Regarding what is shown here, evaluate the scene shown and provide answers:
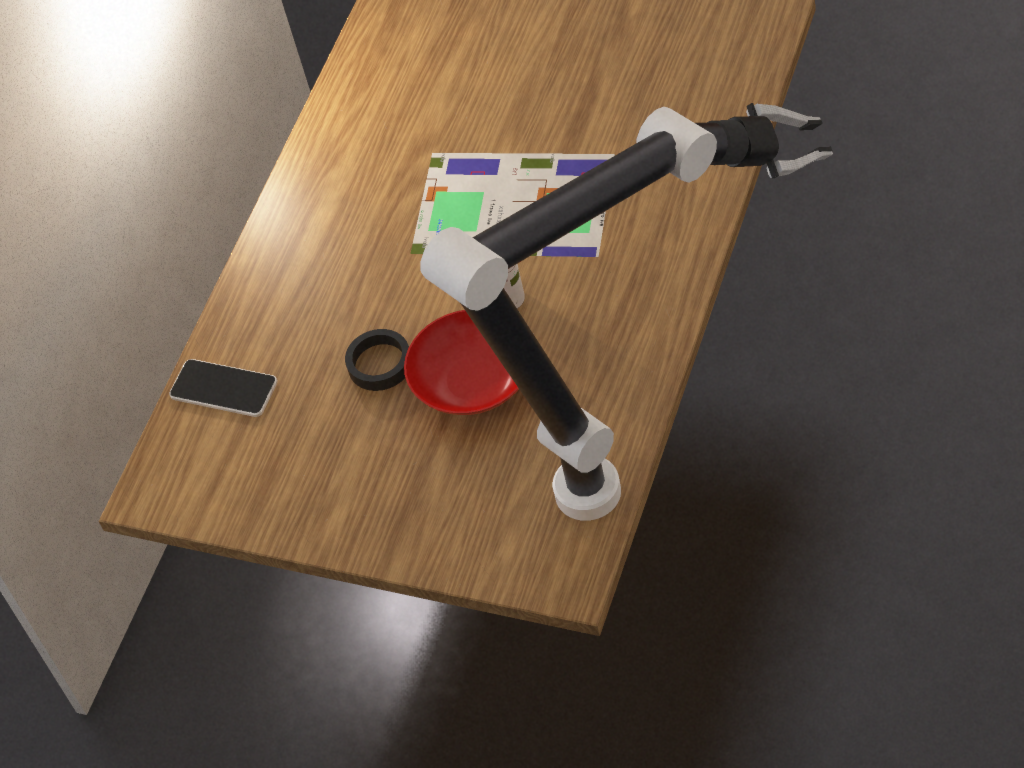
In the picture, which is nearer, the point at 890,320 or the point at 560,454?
the point at 560,454

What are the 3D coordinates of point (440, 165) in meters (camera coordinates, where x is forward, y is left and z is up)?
(3.696, 0.114, 0.350)

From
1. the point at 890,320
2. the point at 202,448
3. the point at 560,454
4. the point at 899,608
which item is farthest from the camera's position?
the point at 890,320

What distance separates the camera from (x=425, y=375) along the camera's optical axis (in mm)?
3428

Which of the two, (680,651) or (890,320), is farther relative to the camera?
(890,320)

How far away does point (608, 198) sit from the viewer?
289.6 cm

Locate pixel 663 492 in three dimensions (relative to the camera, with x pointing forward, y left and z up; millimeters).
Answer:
(4089, -268, -192)

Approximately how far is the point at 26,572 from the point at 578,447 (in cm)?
107.4

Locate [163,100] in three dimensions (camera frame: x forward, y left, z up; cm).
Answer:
(387.8, 58.5, 47.6)

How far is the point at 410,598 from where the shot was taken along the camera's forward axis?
403.8 centimetres

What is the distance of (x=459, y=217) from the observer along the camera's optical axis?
3.624m

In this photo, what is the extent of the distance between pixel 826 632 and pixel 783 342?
2.029ft

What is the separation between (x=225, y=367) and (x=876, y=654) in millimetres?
1190

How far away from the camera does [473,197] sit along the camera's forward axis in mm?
3645

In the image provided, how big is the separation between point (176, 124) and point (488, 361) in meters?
0.838

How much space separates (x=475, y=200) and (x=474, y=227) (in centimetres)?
5.6

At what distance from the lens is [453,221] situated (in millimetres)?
3621

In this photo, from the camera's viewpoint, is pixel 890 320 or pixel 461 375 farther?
pixel 890 320

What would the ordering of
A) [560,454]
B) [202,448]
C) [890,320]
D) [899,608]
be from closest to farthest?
[560,454]
[202,448]
[899,608]
[890,320]

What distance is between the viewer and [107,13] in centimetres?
365.0

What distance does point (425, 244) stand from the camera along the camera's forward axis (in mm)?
3602

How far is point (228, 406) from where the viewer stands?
11.350 ft

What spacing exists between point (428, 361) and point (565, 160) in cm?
44.2
